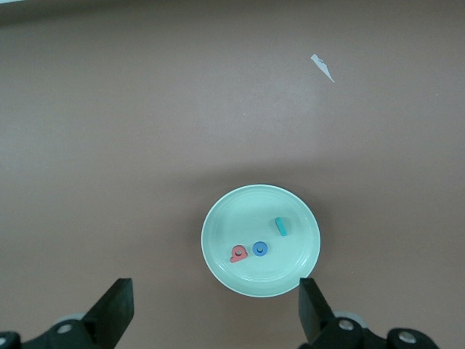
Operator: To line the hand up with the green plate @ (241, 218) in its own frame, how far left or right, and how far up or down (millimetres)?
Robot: To center the green plate @ (241, 218) on the tool axis, the gripper moves 21 millimetres right and 36 millimetres down.
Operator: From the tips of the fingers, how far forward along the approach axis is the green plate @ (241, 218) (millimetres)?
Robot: Along where the gripper points, the separation between its tips and the green plate @ (241, 218) is 320 millimetres.
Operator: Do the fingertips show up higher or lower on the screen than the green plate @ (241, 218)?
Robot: In the frame, the fingertips appear lower than the green plate @ (241, 218).
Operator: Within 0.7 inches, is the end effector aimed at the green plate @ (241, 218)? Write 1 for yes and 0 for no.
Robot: 0
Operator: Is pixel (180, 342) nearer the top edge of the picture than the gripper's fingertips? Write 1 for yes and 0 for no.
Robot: 0.
